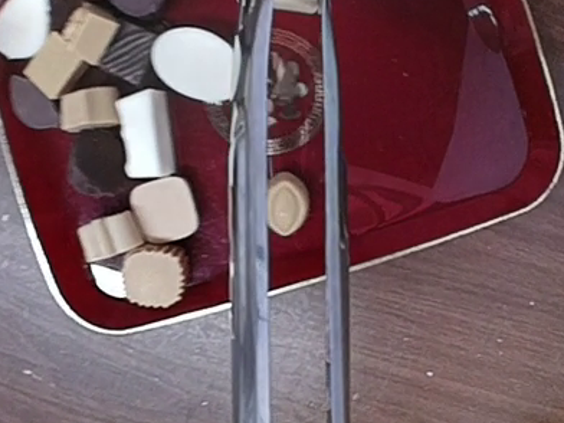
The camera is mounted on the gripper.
(1) Is the camera closer to the spot at pixel column 22, row 169 than to the spot at pixel column 150, row 403? Reply YES or NO.
Solution: YES
(2) Is the camera closer to the spot at pixel column 64, row 112 than to the spot at pixel column 222, row 243? Reply YES or NO.
Solution: YES
(3) So how far away from us is the spot at pixel column 373, row 259 in this picture (cm)?
Solution: 20.1
(4) Tell me the distance from the camera to the spot at pixel column 405, row 264. I need it in cm.
Solution: 22.2
(5) Tell me the distance from the viewpoint to the spot at pixel column 350, row 232. I need it in cm.
Solution: 21.7
(6) What is the direct line distance between the spot at pixel column 64, row 112 and the spot at pixel column 150, row 403 (cm)?
Solution: 15.1
